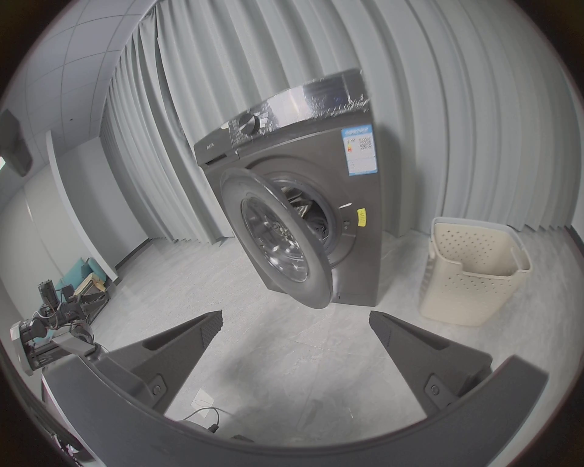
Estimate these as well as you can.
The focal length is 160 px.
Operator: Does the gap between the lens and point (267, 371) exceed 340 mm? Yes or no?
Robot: yes
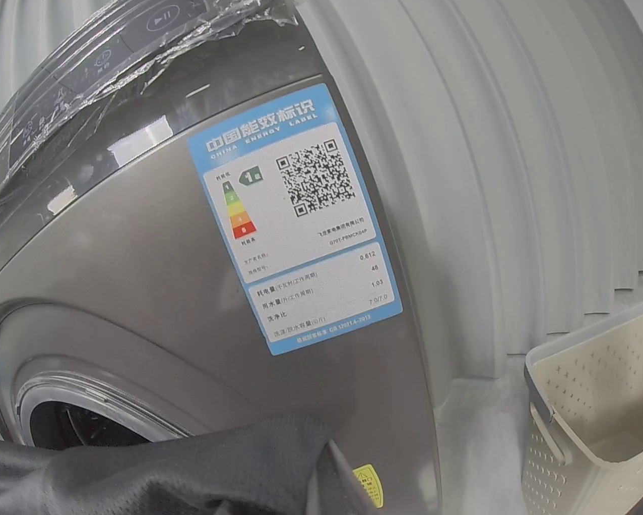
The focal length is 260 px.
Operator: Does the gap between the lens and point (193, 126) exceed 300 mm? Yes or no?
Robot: no
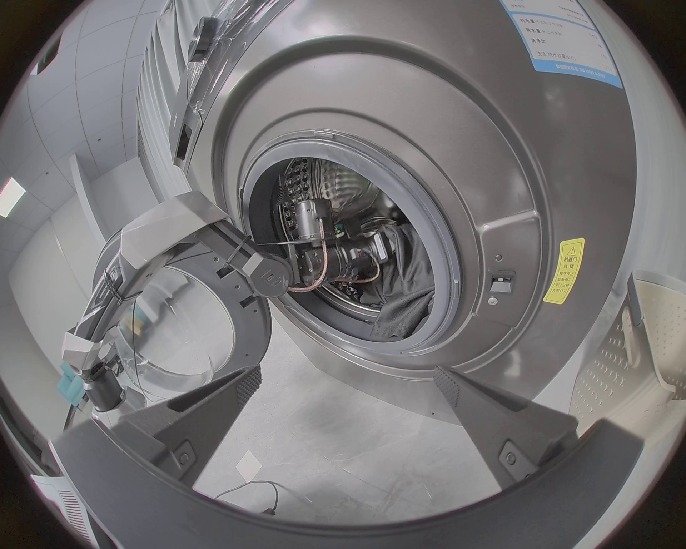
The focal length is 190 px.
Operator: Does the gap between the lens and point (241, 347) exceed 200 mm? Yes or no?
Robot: yes
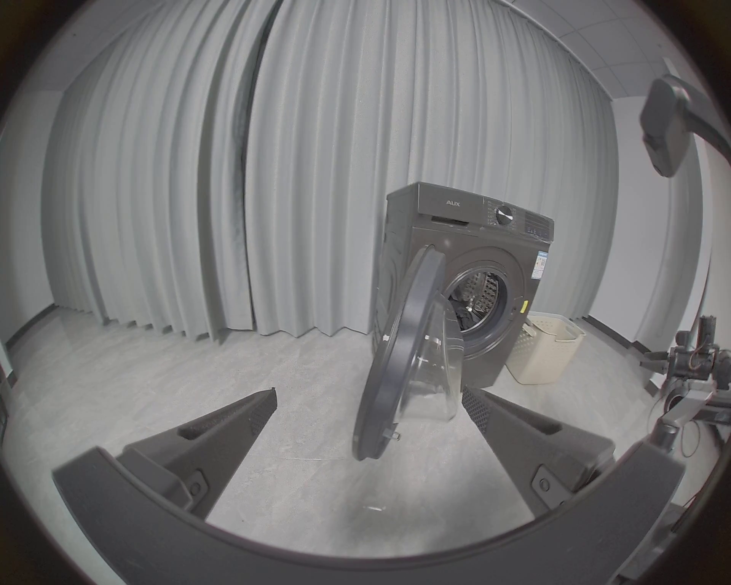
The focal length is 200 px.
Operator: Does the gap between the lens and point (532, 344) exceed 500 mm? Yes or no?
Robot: yes
